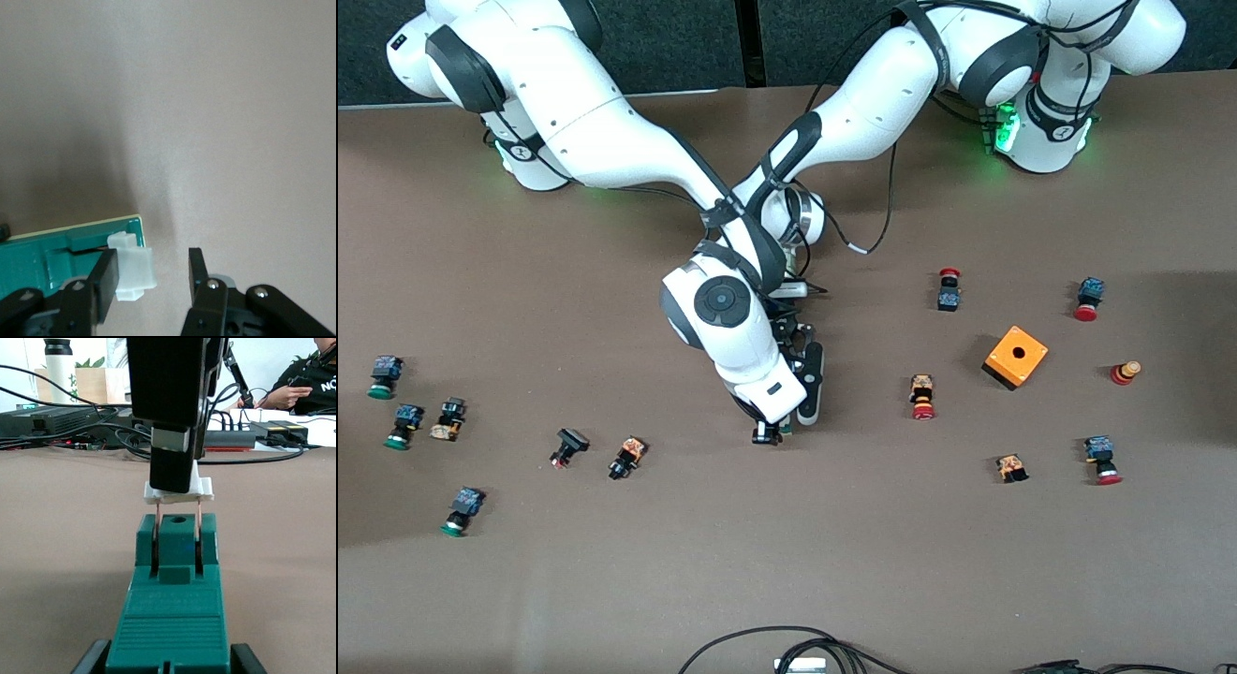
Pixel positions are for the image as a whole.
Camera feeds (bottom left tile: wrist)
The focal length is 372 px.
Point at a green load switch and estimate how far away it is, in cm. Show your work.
Position in the image: (169, 628)
Endpoints: (119, 618), (225, 614)
Size in pixels = √((225 - 119)² + (618 - 614)²) = 106 px
Real size ≈ 4.2 cm
Depth = focal length · real size / size in pixels = 372 · 4.2 / 106 = 14.7 cm
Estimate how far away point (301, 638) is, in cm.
18.1
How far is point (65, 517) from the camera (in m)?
0.339
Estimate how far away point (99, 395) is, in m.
1.100
